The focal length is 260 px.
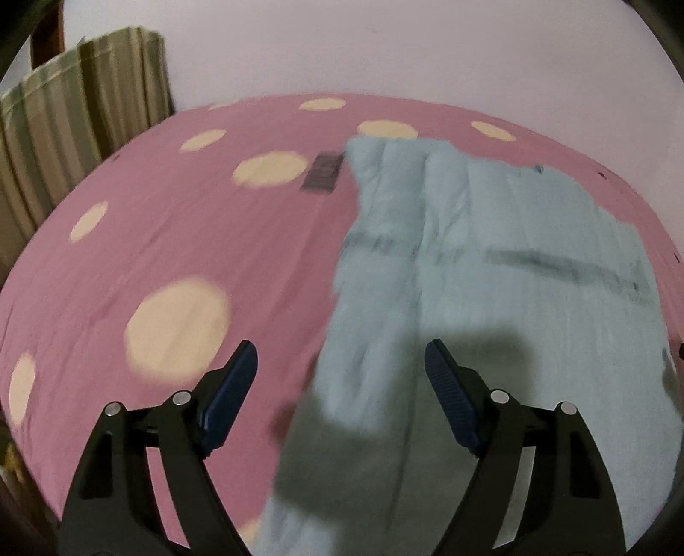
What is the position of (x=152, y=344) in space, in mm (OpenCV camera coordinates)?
(-155, 54, 174)

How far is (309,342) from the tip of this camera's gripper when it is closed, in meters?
0.057

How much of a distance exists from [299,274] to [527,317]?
0.191 m

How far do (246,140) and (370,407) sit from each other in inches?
18.76

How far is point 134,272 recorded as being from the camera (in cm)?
22.6

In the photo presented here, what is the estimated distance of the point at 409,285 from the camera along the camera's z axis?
19.2 centimetres

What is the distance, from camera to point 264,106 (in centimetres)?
56.5

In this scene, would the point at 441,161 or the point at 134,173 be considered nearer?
the point at 441,161

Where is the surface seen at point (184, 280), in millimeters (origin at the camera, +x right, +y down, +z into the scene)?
(-146, 1, 219)

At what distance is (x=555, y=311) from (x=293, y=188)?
1.009 feet

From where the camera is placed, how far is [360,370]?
0.495ft

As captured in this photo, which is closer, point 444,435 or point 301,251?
point 444,435

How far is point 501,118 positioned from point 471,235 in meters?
0.598

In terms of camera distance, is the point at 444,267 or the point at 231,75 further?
the point at 231,75

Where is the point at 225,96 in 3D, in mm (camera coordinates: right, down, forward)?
(-383, -617, 676)

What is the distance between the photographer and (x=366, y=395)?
140 millimetres

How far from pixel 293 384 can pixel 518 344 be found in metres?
0.159

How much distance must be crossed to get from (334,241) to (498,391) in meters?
0.200

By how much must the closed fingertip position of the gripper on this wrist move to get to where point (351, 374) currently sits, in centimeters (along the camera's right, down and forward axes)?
(0.7, 2.1, 1.9)

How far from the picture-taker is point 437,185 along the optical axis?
10.23 inches

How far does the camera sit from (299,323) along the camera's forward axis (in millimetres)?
192

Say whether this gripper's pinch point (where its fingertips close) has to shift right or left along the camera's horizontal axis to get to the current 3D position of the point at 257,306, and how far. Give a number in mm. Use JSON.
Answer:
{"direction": "left", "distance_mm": 64}

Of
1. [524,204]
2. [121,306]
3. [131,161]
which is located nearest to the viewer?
[121,306]

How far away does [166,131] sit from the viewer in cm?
55.6

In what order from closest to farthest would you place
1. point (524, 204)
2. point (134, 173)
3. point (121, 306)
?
point (121, 306) → point (524, 204) → point (134, 173)

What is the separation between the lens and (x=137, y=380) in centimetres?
15.3

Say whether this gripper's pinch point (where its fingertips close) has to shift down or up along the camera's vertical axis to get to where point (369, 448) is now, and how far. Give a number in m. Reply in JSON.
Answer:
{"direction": "down", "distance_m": 0.054}
